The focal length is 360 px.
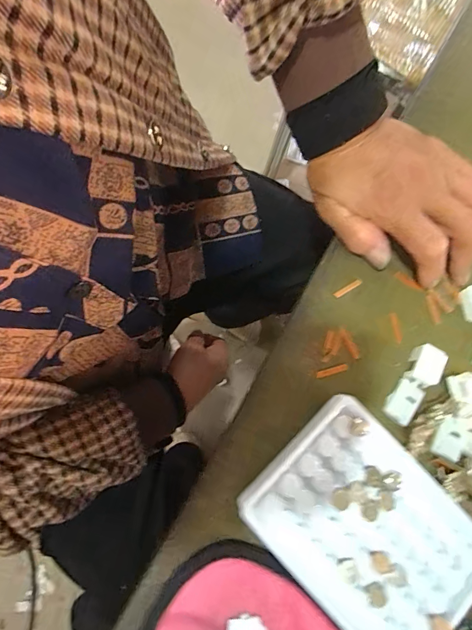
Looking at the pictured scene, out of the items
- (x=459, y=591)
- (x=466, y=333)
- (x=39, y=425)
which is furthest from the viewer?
(x=39, y=425)

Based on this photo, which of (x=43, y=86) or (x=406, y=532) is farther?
(x=406, y=532)

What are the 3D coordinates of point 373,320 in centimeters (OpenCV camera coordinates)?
(9.7, 0.4, 25.8)

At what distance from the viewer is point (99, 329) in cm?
24.9

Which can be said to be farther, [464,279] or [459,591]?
[464,279]

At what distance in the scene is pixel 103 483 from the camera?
320mm

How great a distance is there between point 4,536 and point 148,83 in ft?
1.100

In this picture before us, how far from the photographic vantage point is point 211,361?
0.425 m

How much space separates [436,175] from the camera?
0.797ft

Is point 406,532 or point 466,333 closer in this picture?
point 406,532

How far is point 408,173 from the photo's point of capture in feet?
0.794

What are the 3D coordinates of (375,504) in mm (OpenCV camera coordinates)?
(81, 111, 213)

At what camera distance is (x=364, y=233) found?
0.828 feet

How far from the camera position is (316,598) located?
0.665 feet

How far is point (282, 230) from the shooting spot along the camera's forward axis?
1.485 feet

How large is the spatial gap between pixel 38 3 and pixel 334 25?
17.2 centimetres

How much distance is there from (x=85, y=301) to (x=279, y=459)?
0.503 feet

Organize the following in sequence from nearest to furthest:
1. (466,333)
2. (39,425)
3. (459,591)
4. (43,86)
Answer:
(43,86) < (459,591) < (466,333) < (39,425)

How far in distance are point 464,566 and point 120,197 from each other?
30.1 cm

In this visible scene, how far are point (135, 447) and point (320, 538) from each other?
0.187m

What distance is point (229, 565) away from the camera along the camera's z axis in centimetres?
21.9

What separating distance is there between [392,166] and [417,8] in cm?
62.1

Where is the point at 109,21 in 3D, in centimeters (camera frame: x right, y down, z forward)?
(-6.1, -14.1, 17.5)
